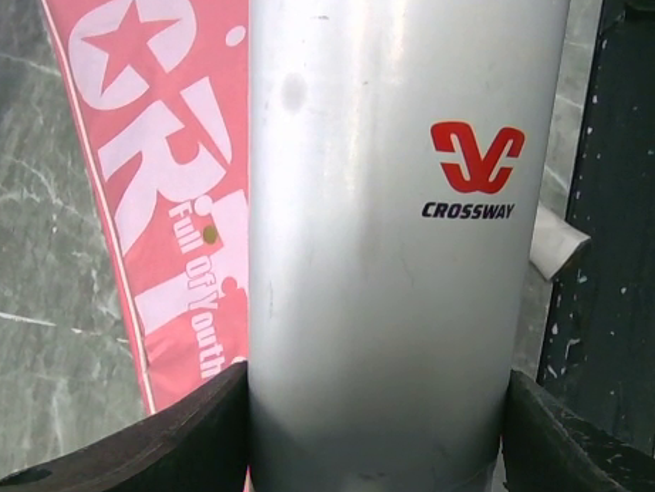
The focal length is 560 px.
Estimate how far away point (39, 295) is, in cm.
39.8
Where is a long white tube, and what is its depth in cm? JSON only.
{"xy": [402, 84], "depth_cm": 9.1}
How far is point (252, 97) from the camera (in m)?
0.11
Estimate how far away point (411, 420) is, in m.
0.11
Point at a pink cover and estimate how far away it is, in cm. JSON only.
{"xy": [149, 41], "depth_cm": 38.1}
